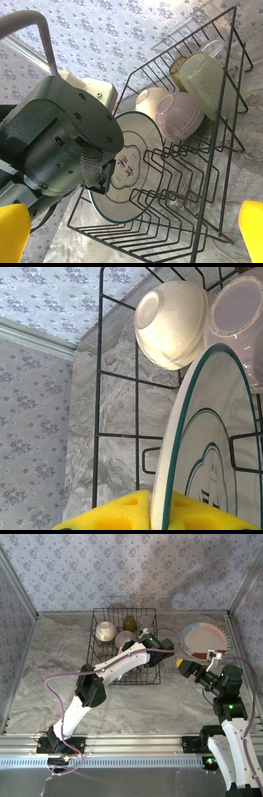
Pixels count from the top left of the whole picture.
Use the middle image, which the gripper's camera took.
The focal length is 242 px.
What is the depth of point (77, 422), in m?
0.589
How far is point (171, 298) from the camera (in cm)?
27.4
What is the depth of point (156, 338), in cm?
28.6
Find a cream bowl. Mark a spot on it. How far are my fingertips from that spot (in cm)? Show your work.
Where the fingertips would meet: at (156, 505), depth ≈ 9.3 cm
Cream bowl: at (172, 322), depth ≈ 27.4 cm
Forward = object depth − fingertip depth = 27.4 − 9.3 = 18.1 cm
Right of the fingertips ≈ 2.0 cm
Down from the fingertips ≈ -14.0 cm
Total distance = √(forward² + right² + down²) = √(18.1² + 2.0² + (-14.0)²) = 23.0 cm
